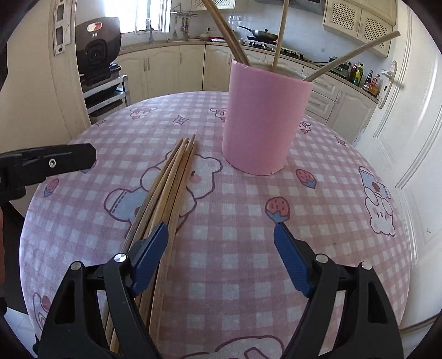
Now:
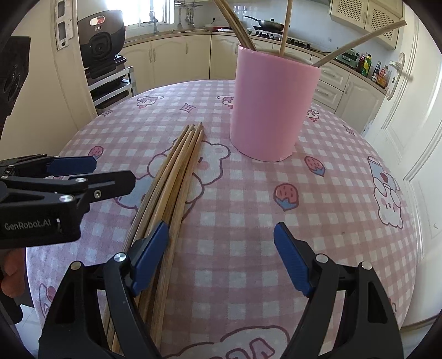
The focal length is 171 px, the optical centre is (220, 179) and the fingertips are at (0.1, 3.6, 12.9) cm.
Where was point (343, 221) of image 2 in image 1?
[334, 232]
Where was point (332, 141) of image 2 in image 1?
[323, 153]
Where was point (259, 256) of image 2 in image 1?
[251, 268]
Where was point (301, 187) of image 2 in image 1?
[293, 199]
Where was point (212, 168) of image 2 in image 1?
[204, 182]
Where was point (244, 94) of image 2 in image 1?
[236, 108]
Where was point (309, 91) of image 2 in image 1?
[301, 105]
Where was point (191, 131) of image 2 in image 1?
[184, 144]
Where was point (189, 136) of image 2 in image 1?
[182, 148]
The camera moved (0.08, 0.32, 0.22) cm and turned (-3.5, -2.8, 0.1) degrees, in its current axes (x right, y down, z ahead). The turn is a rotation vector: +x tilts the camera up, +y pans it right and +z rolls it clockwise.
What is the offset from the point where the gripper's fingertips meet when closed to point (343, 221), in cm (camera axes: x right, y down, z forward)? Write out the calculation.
In image 1: (334, 232)
Lens distortion: too large to triangulate
Estimated depth ≈ 13.4 cm
Right of the camera ≈ 12.2 cm
Down from the camera ≈ 4.2 cm
From the fingertips = (right, down, depth) - fingertips = (12.2, 4.2, 13.4) - (0.1, 3.6, 12.9) = (12.1, 0.6, 0.5) cm
Between the fingers? no
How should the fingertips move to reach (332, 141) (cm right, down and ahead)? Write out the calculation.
In image 1: (323, 153)
Lens distortion: too large to triangulate
Estimated depth ≈ 21.9 cm
Right of the camera ≈ 17.3 cm
Down from the camera ≈ -5.9 cm
From the fingertips = (right, down, depth) - fingertips = (17.3, -5.9, 21.9) - (0.1, 3.6, 12.9) = (17.2, -9.5, 9.0) cm
Between the fingers? no
